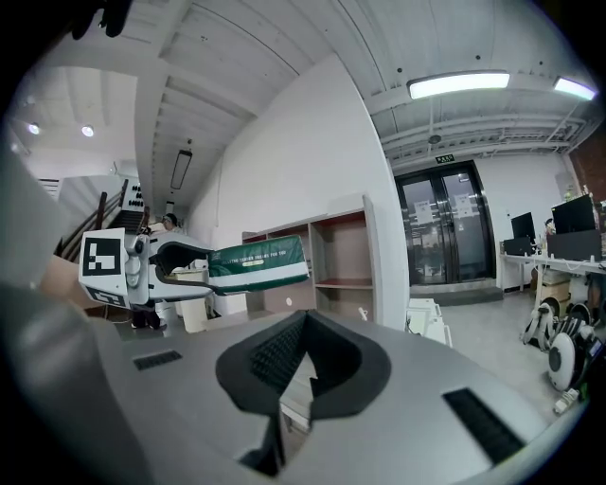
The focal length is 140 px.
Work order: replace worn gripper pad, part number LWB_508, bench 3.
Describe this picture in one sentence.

A wide-angle view from a gripper shows another gripper holding a green and white pack in a white-walled room with shelves, glass doors and desks.

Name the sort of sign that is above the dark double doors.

A small exit-style sign

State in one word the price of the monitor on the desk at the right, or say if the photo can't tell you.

Unknown

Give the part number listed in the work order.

LWB_508

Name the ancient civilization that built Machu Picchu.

The Inca

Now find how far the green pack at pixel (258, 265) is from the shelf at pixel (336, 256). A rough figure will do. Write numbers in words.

Five hundred twenty-five millimetres.

